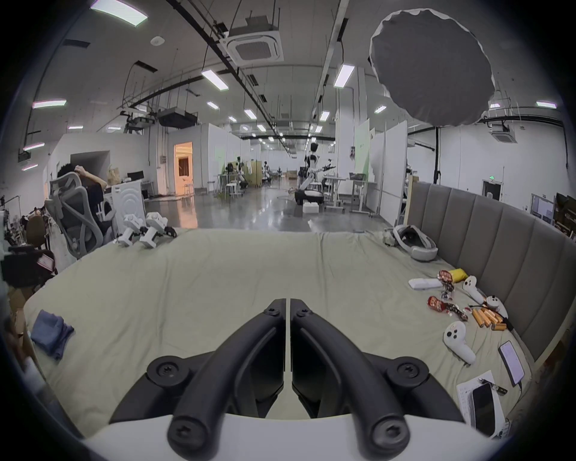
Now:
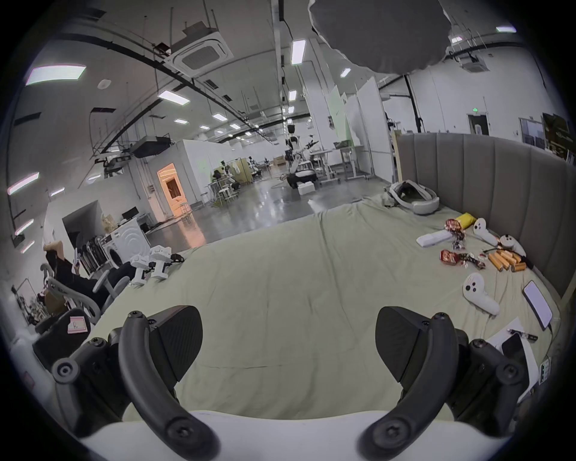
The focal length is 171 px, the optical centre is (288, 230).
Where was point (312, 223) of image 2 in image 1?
[312, 239]
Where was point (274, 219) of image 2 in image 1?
[270, 228]
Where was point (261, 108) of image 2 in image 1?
[291, 119]
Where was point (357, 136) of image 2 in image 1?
[373, 172]
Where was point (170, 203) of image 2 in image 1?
[176, 180]
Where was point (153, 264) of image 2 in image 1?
[144, 229]
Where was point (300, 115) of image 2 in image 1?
[325, 137]
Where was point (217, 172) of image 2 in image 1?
[231, 165]
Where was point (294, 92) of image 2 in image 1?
[327, 113]
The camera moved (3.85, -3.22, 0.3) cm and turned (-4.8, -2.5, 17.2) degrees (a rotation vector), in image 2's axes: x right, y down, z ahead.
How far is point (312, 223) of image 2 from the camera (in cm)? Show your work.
Match in image 1: (312, 239)
Lens distortion: small
Corrected for the turn = (312, 239) rotated by (4.8, 2.5, -17.2) degrees = (319, 216)
Shift in x = 319 - 312 = 7 px, too small to triangulate
Estimated depth ≈ 86.6 cm
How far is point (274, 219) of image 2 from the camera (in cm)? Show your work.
Match in image 1: (270, 228)
Lens distortion: small
Corrected for the turn = (270, 228) rotated by (4.8, 2.5, -17.2) degrees = (275, 218)
Shift in x = 275 - 274 = 1 px, too small to triangulate
Estimated depth ≈ 266.4 cm
